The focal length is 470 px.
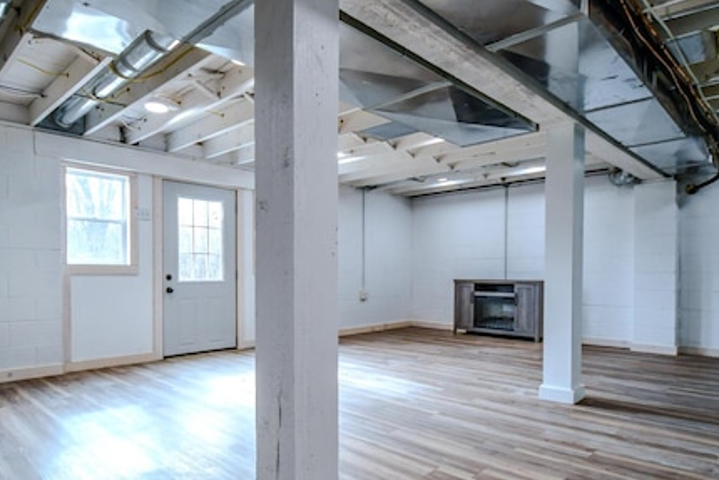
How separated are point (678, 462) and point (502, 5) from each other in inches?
103

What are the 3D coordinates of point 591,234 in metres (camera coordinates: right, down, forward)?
(3.35, -0.05, 6.97)

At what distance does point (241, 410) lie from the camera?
3.44m

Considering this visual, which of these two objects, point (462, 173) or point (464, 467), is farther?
point (462, 173)

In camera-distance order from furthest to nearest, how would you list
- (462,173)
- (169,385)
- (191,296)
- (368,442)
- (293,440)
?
(462,173) > (191,296) > (169,385) > (368,442) > (293,440)

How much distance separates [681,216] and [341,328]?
4924 mm

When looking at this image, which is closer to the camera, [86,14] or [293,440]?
[293,440]

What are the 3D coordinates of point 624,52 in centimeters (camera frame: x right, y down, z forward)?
(137, -96, 258)

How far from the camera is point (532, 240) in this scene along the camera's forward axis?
7.48 m

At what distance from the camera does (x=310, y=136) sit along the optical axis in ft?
5.76

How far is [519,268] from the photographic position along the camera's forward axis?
7.59 m

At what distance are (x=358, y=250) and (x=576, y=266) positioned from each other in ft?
14.6

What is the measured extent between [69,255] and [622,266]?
22.9ft

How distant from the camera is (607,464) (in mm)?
2589

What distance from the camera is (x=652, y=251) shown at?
20.4 ft

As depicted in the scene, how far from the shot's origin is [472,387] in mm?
4219

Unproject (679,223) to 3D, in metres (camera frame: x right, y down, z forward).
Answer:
(4.13, -0.19, 6.26)

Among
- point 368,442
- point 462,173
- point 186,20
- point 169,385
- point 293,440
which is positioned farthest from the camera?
point 462,173

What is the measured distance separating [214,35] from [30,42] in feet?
5.10

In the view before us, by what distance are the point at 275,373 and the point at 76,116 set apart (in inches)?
152

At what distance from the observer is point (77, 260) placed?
4.78 m

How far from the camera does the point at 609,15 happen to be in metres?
2.44

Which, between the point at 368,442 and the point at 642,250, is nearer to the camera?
the point at 368,442
